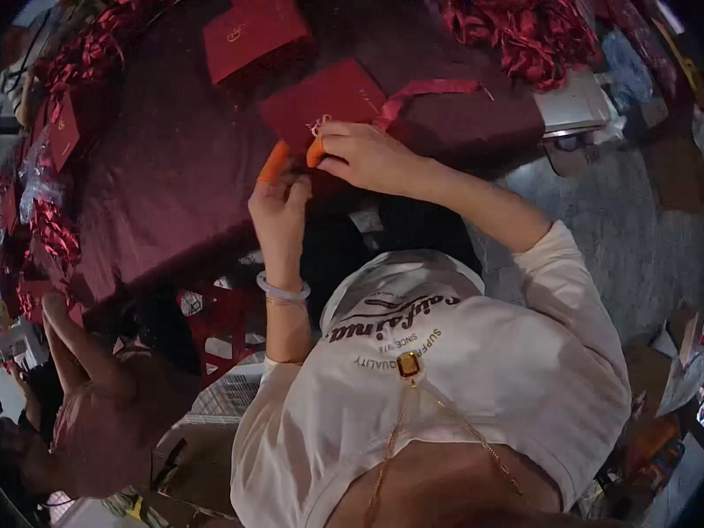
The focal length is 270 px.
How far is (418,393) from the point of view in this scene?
0.200m

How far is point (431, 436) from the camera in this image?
158mm

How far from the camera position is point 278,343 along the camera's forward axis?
1.104 ft

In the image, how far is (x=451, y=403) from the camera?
17.9cm

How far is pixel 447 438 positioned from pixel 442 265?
331 millimetres

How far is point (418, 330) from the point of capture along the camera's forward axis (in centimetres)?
24.6

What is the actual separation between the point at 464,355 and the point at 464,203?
0.536ft

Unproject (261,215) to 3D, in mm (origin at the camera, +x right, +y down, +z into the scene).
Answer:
(-95, -51, 270)

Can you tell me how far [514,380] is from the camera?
0.171 m

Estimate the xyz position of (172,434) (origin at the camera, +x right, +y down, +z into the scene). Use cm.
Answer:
(-54.1, 51.4, 55.8)

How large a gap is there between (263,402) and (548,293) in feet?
1.125

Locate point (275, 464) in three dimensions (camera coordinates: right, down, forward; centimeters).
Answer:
(-6.3, 16.7, 17.2)

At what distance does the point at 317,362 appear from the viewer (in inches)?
9.75

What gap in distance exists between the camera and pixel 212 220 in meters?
0.351

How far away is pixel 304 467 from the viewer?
0.538ft

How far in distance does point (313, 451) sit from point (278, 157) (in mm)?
298
